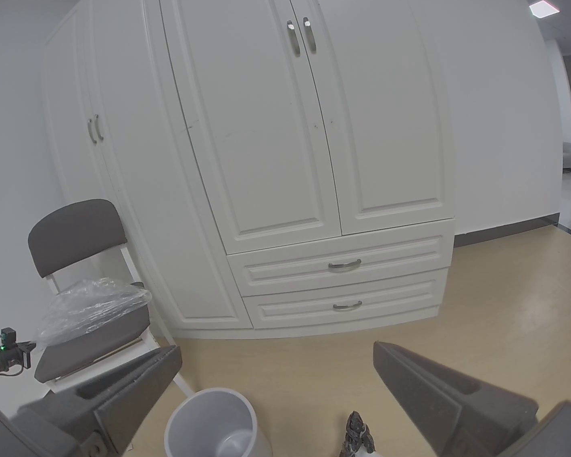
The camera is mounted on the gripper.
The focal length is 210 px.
Is the spot at pixel (321,280) nearer than 40in to the camera or not?
[a] Yes
[b] No

a

depth from camera for the spot at pixel (242,199)
[a] 25.2in
[b] 35.7in

a

I want to know how far the spot at pixel (201,412) is from the spot at pixel (317,159).
[a] 30.2in
[b] 17.2in

a

What's the difference between how far the spot at pixel (277,292) is and how far the spot at pixel (317,159) is from the camera?
[a] 2.9in
[b] 6.4in

b

Let me know the depth of the spot at pixel (330,302).
[a] 6.5in
[b] 13.8in
[c] 62.4in
[d] 29.3in

d

Checking: how far is the spot at pixel (416,76) from my camera right now?
[a] 18.5in
[b] 8.9in

a

